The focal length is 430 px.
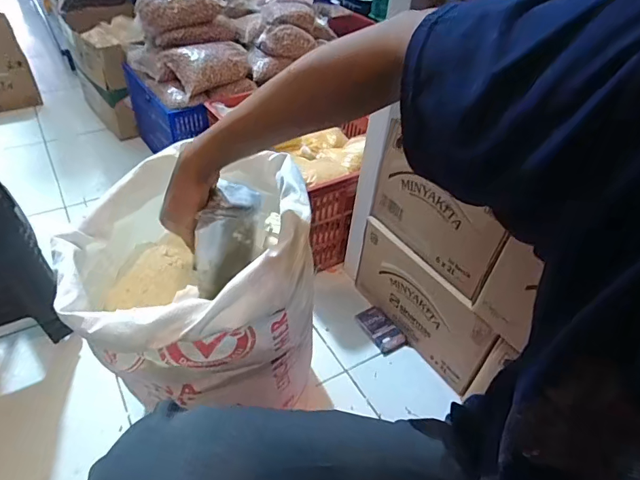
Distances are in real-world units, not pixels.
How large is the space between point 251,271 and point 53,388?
603mm

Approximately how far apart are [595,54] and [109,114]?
1.470 metres

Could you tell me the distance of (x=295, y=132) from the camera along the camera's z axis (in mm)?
466

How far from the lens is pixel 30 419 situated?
703 mm

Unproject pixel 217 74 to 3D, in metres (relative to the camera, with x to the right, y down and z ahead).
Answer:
(-0.268, -0.425, 1.129)

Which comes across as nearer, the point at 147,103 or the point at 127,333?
the point at 127,333

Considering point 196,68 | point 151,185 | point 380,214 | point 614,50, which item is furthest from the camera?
point 196,68

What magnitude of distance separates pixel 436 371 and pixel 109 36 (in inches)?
54.59

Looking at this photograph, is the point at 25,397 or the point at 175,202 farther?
the point at 25,397

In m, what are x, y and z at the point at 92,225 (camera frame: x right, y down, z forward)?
(-0.289, -0.017, 0.530)

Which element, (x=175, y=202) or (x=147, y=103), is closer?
(x=175, y=202)

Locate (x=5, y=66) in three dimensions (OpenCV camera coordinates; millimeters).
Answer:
(-1077, -587, 1452)

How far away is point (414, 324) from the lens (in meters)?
0.865

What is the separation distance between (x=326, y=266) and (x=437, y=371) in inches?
14.28

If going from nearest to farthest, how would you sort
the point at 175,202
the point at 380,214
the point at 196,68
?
the point at 175,202 → the point at 380,214 → the point at 196,68

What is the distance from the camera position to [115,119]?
1.406m

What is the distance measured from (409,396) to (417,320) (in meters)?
0.150

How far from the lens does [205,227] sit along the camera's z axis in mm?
488

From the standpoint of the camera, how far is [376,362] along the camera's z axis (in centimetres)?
86.8

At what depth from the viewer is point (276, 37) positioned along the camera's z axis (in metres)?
1.234

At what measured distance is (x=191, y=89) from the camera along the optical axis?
1.110 m

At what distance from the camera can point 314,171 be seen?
92.3cm

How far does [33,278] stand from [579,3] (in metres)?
0.840
